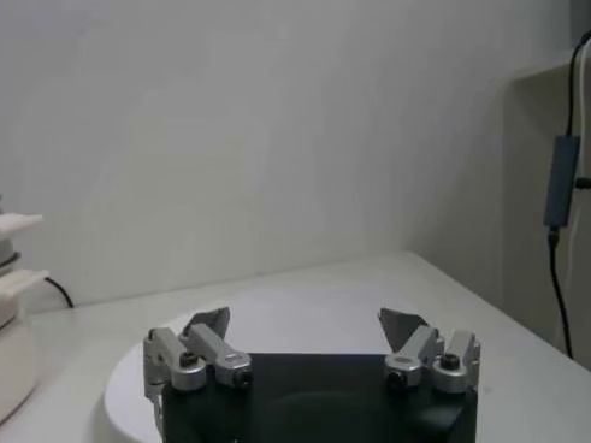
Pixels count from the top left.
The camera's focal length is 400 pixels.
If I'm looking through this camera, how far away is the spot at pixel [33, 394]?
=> 16.7 in
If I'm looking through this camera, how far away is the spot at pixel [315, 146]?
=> 26.9 in
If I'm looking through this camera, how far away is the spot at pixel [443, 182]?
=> 28.1 in
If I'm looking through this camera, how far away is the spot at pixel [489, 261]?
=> 29.5 in
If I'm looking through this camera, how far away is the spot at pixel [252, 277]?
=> 28.2 in
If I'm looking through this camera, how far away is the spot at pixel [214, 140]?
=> 26.4 in
